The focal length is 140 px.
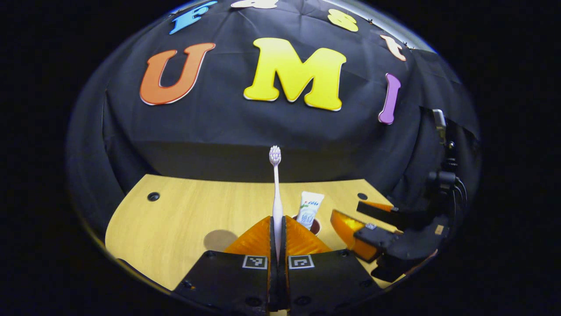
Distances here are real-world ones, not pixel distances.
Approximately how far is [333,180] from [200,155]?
22.69 inches

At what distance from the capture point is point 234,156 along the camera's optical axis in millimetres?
468

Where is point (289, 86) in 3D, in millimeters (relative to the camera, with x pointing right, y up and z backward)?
(29, 264, -387)

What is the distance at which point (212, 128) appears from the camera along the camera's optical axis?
409 mm

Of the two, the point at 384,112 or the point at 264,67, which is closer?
the point at 264,67

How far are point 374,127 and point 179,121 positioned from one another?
2.610 ft

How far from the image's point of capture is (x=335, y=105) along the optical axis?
441mm

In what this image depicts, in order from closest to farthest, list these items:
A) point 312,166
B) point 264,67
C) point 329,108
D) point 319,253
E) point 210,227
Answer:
point 319,253, point 210,227, point 264,67, point 329,108, point 312,166

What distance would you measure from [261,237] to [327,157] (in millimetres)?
496

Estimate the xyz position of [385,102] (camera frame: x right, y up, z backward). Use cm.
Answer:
(49.9, 30.6, -46.1)

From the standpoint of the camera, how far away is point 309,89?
0.401 meters

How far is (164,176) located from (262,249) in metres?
0.591

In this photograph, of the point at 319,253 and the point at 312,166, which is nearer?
the point at 319,253

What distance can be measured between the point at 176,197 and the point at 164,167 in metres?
0.191

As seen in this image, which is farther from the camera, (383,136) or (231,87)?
(383,136)

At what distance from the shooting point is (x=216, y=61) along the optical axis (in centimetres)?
31.2

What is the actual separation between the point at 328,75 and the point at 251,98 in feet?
0.922

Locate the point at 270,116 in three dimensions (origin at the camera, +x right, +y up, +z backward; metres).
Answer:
(-0.032, 0.159, -0.428)

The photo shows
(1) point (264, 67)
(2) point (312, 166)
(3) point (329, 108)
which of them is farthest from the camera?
(2) point (312, 166)

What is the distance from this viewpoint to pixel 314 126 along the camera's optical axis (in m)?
0.469

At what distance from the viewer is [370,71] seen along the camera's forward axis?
1.260ft

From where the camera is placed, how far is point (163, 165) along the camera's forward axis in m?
0.418

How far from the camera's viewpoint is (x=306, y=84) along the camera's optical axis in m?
0.392
